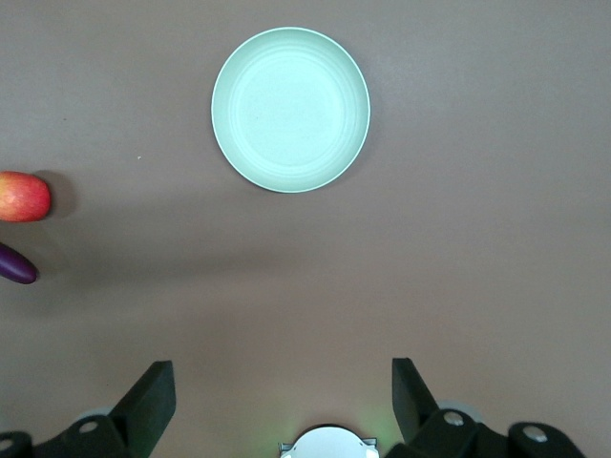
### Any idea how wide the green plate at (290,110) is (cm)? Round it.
Roughly 23 cm

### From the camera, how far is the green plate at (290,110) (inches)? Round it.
Roughly 21 in

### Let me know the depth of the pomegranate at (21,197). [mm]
Roughly 516 mm

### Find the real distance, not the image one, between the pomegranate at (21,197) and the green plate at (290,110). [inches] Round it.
Roughly 16 in

